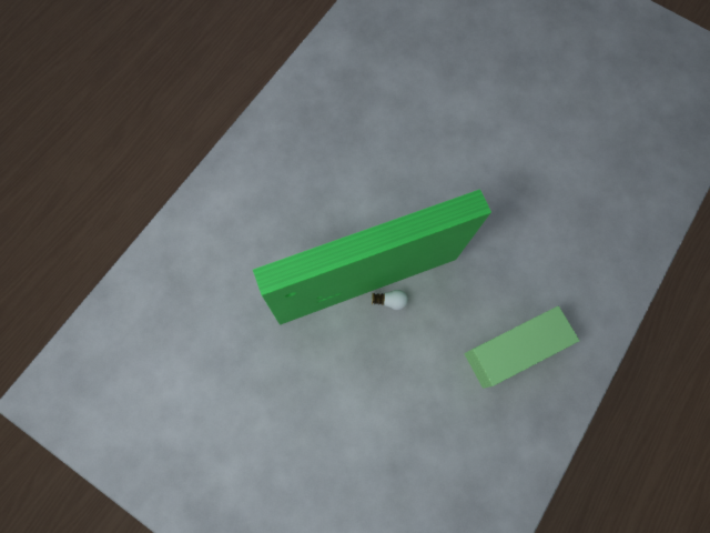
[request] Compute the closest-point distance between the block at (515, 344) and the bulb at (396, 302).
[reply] 83 millimeters
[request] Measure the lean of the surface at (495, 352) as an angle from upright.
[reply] 90°
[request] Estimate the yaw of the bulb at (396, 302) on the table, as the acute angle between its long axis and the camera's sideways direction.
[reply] 2°
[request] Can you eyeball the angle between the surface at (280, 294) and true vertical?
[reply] 0°
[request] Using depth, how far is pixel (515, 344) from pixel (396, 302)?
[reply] 132 millimeters
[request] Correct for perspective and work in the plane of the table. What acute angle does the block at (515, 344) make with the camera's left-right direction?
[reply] 26°
